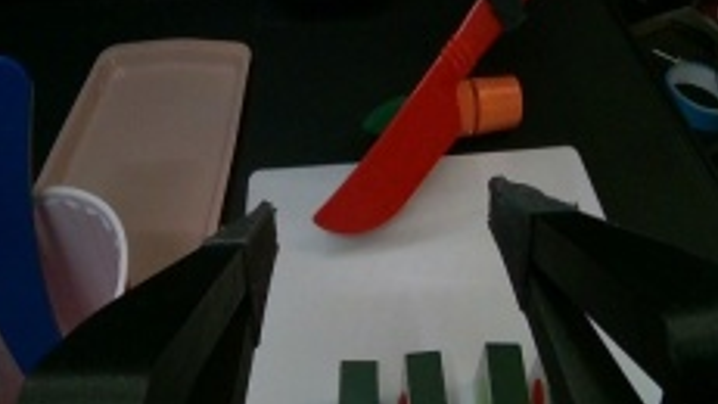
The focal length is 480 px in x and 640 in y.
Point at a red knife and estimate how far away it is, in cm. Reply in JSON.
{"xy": [427, 125], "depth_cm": 33.4}
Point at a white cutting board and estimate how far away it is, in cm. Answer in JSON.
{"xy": [436, 275], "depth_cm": 31.8}
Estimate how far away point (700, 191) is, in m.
0.356
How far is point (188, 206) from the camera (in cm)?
35.0
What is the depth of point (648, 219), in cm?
34.3
